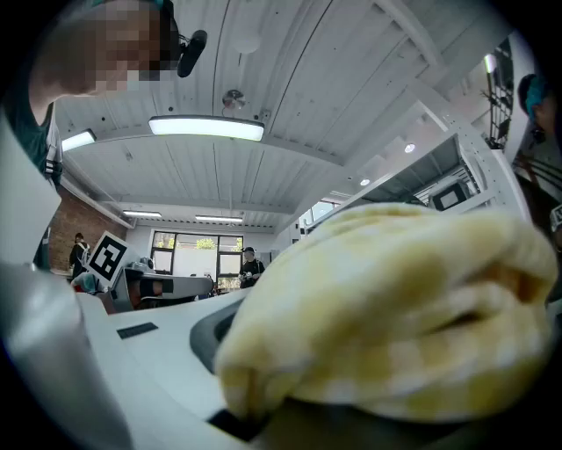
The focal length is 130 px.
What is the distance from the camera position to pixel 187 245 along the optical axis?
4085 millimetres

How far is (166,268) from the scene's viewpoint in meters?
3.646

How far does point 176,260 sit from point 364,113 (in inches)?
236.06

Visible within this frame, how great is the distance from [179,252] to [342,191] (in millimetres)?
7121

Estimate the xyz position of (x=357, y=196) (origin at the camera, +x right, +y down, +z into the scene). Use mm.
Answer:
(702, -242, 1111)

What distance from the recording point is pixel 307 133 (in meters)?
1.528

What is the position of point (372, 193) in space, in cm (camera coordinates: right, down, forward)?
(85.4, -27.0, 108.5)

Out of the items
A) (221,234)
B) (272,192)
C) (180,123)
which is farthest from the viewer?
(221,234)

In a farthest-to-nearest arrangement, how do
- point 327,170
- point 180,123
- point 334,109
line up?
point 327,170
point 334,109
point 180,123

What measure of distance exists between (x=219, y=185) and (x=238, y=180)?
17.01 inches

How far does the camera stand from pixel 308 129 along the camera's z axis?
4.852 ft

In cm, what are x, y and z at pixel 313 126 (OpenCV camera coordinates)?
(39.5, -121.7, 143.0)

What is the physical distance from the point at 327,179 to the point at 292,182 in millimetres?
685

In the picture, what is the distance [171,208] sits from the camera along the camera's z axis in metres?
3.173

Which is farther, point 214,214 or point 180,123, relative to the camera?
point 214,214

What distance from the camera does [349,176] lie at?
1936 millimetres

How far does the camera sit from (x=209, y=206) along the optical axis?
2857 millimetres

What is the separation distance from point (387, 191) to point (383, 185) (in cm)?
14.2

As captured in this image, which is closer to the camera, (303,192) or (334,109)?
(334,109)

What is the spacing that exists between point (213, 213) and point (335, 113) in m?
3.795

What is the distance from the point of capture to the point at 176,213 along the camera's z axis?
11.368 feet

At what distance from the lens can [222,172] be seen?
7.014ft
